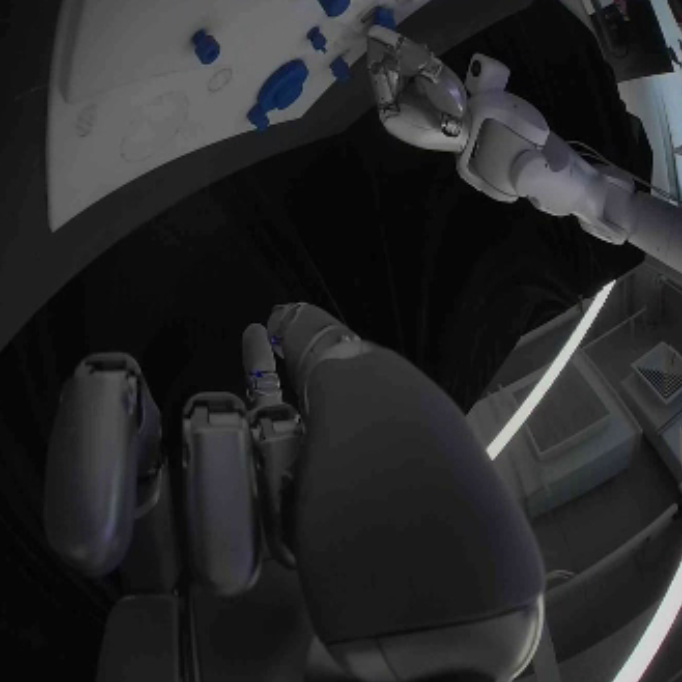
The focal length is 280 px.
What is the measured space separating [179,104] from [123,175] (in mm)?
68

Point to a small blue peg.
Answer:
(206, 46)

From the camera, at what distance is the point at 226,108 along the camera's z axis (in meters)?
0.239

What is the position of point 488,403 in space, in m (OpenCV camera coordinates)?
(1.335, 0.422, 2.287)

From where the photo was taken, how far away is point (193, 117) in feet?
0.678

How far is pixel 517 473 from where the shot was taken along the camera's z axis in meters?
1.920

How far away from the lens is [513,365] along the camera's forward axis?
2456 mm

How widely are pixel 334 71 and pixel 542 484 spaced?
251.6 cm

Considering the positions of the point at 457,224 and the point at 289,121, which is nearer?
the point at 289,121

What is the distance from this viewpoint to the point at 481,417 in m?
2.238

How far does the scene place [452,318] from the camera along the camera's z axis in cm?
112.5

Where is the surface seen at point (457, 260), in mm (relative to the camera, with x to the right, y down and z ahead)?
(457, -263, 1040)

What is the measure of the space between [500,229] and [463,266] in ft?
0.699

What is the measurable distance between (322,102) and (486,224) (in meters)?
0.827

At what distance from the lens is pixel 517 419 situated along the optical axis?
4.947 ft

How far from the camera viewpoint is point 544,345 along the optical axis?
247.1cm

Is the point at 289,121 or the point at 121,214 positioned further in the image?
the point at 289,121

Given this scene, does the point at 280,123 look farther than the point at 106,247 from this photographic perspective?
Yes
